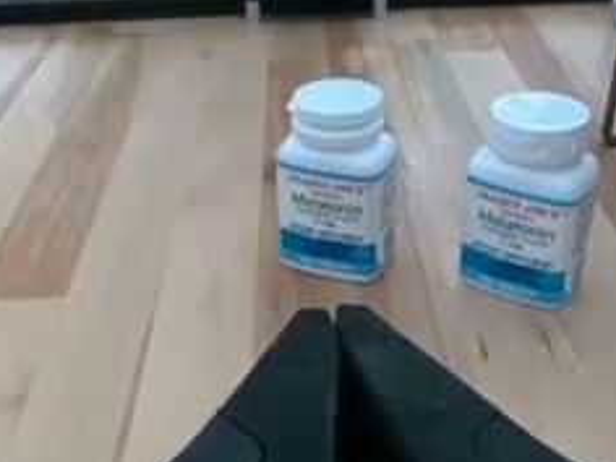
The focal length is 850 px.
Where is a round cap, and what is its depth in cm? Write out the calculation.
Pixel: (536, 118)
Edge pixels: (489, 127), (585, 127)
Span in the image = 585 - 489 = 96 px
Physical span: about 3.6 cm
Distance = focal length * physical span / span in the image = 850 * 3.6 / 96 = 31.9 cm
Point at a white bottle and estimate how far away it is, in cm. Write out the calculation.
Pixel: (531, 194)
Edge pixels: (512, 299), (547, 93)
Span in the image = sqrt((547 - 512)^2 + (299 - 93)^2) = 209 px
Physical span: about 8.9 cm
Distance = focal length * physical span / span in the image = 850 * 8.9 / 209 = 36.2 cm
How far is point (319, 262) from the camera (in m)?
0.389
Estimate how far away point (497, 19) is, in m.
0.697
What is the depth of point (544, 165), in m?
0.334
